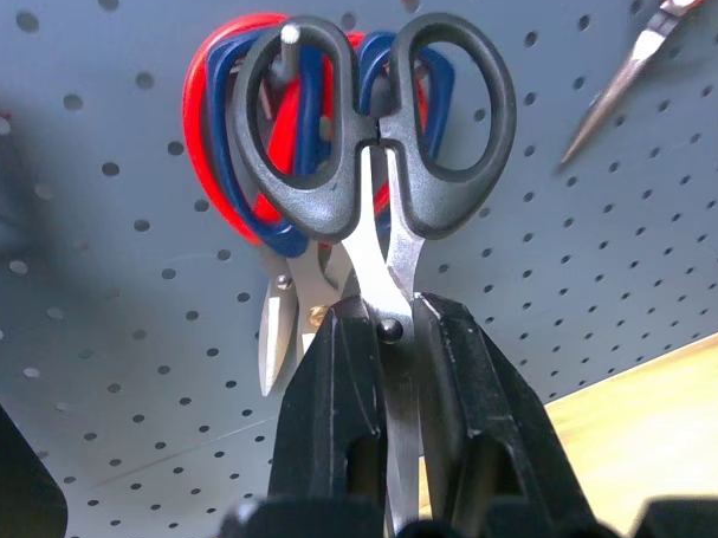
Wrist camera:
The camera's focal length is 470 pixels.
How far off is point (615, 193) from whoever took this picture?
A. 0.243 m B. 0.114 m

A. 0.243 m

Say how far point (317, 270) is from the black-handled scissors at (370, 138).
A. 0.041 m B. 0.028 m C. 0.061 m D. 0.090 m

D. 0.090 m

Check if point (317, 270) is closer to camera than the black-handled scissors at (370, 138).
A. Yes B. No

B. No

